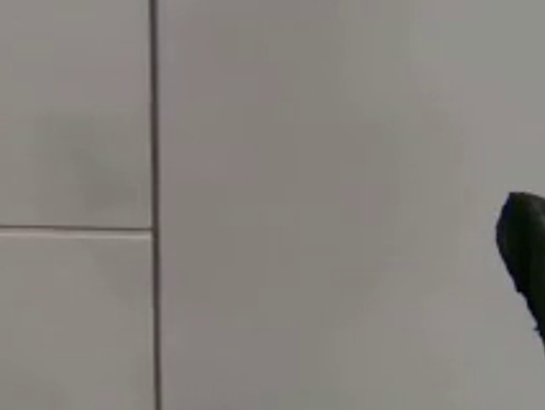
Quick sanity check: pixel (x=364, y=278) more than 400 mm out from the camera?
No.
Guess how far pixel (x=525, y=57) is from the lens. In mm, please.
Approx. 250 mm.
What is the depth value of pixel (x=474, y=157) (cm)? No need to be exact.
Approx. 27 cm.
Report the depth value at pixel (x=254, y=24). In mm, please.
Approx. 235 mm.
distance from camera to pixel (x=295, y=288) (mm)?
Approx. 307 mm.
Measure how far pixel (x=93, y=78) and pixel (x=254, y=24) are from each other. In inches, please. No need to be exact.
Approx. 2 in.
